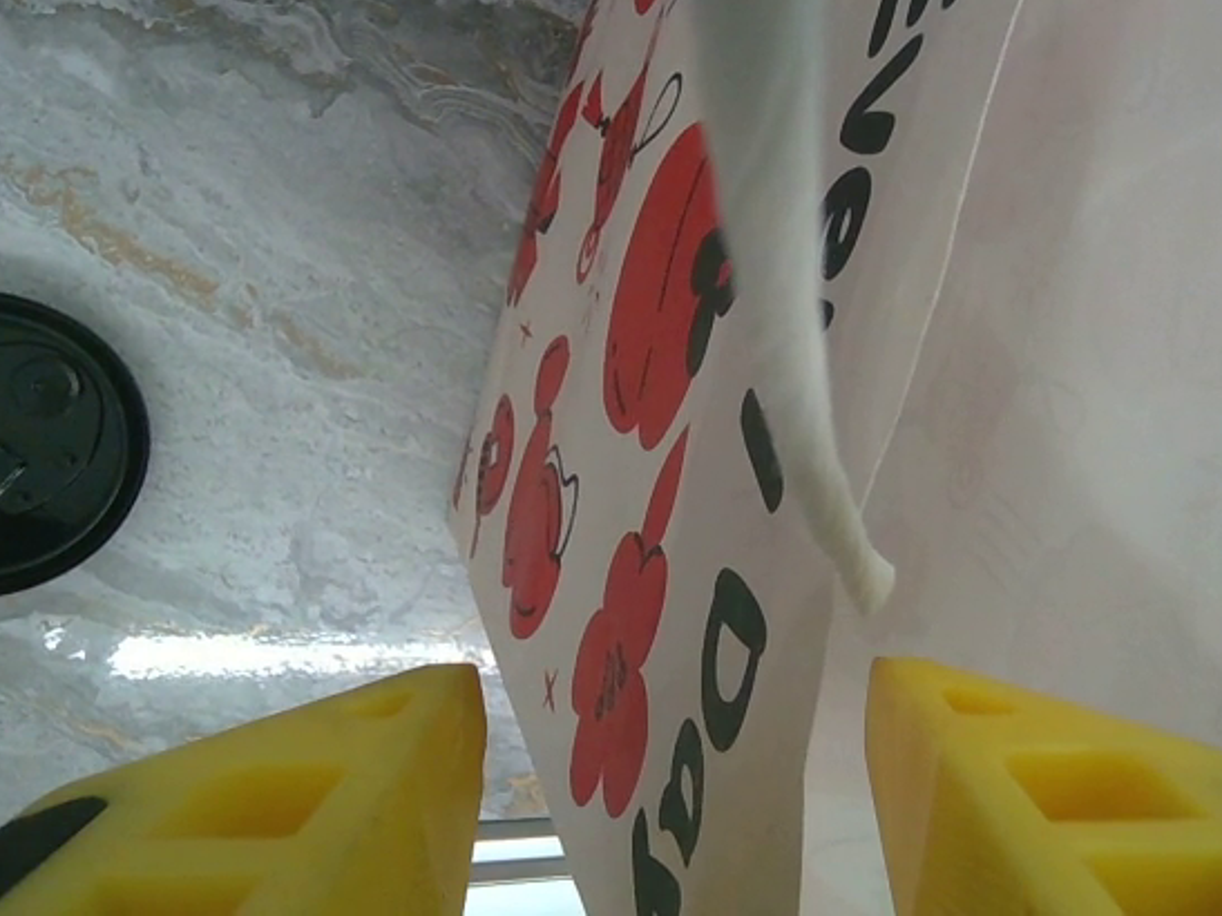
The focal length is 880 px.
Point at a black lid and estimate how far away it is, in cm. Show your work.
Position in the image: (39, 412)
Opposite edges: (41, 307), (41, 581)
Size in the image = 581 - 307 = 274 px
Actual size: about 8.3 cm
Depth = focal length * actual size / size in the image = 880 * 8.3 / 274 = 26.7 cm
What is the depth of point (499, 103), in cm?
31.5
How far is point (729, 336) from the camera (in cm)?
11.4
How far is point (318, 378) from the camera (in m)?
0.303
